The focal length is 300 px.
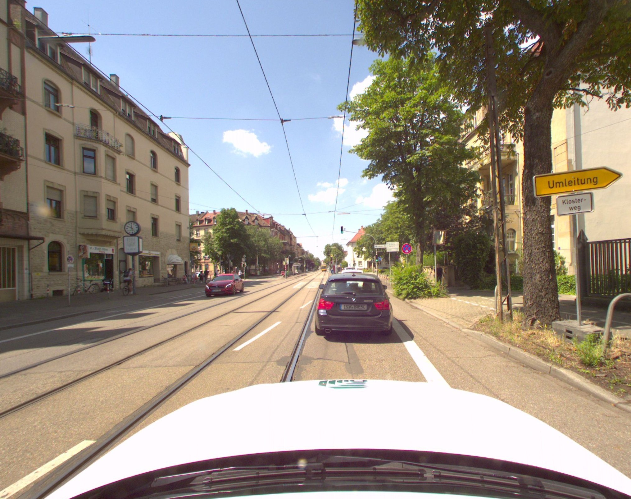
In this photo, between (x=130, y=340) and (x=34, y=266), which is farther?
(x=34, y=266)

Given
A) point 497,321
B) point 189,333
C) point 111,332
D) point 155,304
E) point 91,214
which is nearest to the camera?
point 497,321

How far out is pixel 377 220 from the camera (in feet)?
179

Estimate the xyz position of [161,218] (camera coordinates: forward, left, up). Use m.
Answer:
(34.41, 16.45, 3.25)

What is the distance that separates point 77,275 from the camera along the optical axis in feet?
74.1

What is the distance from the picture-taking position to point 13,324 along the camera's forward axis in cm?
1118

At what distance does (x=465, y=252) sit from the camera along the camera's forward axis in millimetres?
16227

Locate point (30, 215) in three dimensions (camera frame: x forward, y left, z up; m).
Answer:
(19.68, 16.97, 1.96)

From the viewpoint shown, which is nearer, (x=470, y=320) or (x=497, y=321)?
(x=497, y=321)

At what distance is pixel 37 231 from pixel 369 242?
44.3 m

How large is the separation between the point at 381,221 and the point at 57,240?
141 feet

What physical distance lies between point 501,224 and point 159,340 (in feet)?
27.9

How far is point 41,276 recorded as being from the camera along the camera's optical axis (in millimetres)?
20013

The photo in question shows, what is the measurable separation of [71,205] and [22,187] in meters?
3.37

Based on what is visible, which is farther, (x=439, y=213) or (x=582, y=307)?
(x=439, y=213)

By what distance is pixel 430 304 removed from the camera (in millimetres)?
11970

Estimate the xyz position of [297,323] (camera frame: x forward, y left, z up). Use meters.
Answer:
(8.40, 0.45, -2.05)

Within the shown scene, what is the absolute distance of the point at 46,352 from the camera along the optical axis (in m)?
6.41

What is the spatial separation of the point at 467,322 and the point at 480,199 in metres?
18.9

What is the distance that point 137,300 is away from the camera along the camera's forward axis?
64.3 ft

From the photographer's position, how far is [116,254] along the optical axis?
2673cm

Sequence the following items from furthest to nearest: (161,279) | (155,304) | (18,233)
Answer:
(161,279), (18,233), (155,304)

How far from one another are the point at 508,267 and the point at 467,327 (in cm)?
176
